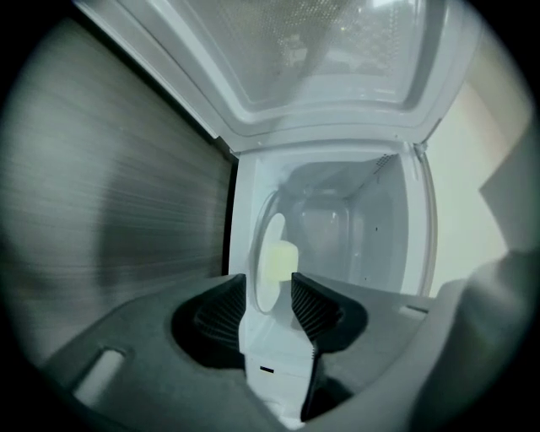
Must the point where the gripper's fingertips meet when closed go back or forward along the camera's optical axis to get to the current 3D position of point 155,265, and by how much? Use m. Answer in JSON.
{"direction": "back", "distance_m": 0.024}

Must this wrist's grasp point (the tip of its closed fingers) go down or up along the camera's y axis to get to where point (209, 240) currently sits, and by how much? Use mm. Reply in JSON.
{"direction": "up", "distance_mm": 22}

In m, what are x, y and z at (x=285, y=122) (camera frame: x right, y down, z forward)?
(0.016, -0.092, 0.110)

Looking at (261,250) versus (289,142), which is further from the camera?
(261,250)

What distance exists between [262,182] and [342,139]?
113mm

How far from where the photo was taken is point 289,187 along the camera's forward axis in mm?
300

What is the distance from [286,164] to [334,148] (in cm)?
7.3

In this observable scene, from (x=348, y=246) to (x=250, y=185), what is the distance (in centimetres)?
32.2

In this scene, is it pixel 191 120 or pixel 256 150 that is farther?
pixel 256 150

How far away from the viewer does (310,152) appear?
142mm

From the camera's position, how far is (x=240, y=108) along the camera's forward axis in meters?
0.098

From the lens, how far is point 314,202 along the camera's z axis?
14.83 inches

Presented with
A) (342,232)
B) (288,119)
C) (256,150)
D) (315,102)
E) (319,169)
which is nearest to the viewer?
(315,102)

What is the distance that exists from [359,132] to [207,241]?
0.209 m

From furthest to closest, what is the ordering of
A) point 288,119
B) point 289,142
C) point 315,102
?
1. point 289,142
2. point 288,119
3. point 315,102

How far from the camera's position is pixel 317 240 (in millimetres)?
367

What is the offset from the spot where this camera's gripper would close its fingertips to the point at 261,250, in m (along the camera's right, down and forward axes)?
(-0.019, -0.009, 0.047)

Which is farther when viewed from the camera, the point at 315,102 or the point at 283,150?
the point at 283,150

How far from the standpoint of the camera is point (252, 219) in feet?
0.509

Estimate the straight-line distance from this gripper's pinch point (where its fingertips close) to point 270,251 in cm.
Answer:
6.0

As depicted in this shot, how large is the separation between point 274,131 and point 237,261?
0.157 m

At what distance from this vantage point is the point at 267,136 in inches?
5.11

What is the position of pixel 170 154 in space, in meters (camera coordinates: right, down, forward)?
(-0.092, -0.056, 0.094)

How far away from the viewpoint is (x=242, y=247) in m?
0.151

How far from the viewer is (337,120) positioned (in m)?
0.096

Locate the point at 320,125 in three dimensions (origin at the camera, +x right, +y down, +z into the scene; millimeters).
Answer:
(50, -89, 106)

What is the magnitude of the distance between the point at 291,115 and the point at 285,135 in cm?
2.6
